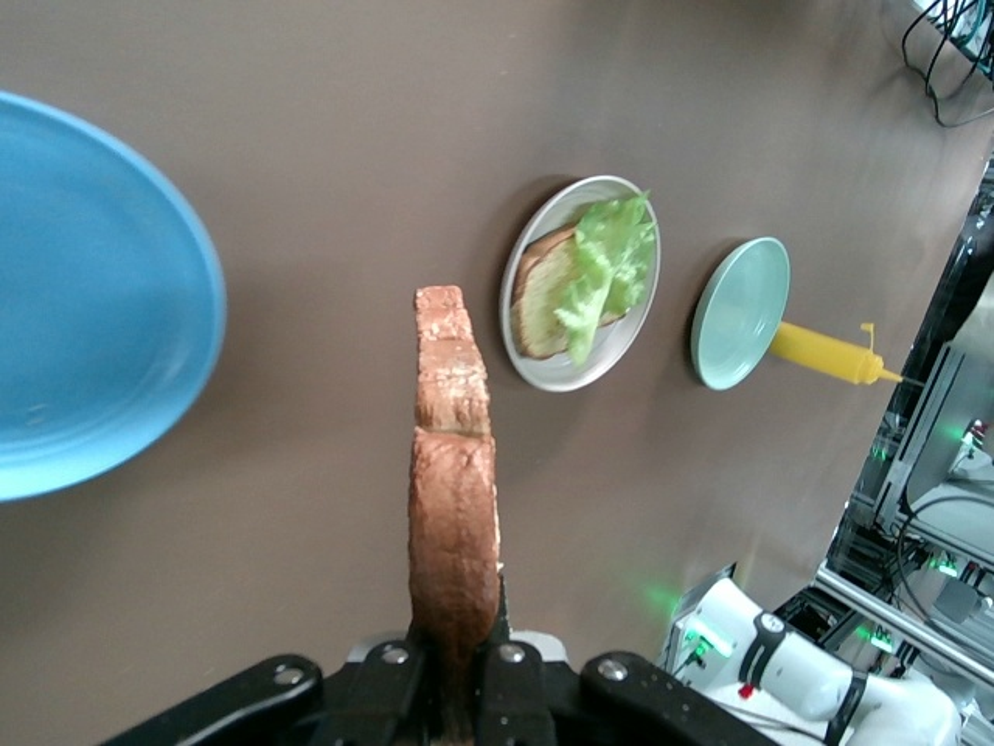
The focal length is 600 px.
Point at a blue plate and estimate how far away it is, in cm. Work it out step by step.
Pixel: (112, 283)
Edges: (112, 137), (112, 467)
Size in pixels = 467 - 137 = 330 px
True size ~ 17.6 cm
Distance = focal length * true size / size in pixels = 600 * 17.6 / 330 = 32.0 cm
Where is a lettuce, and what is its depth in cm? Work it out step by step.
Pixel: (615, 240)
Edges: (585, 361), (626, 200)
Size in pixels = sqrt((626 - 585)**2 + (361 - 200)**2) = 166 px
True size ~ 14.6 cm
Distance = focal length * true size / size in pixels = 600 * 14.6 / 166 = 52.8 cm
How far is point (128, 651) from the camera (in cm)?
41.1
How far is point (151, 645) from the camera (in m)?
0.420
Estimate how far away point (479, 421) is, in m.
0.134
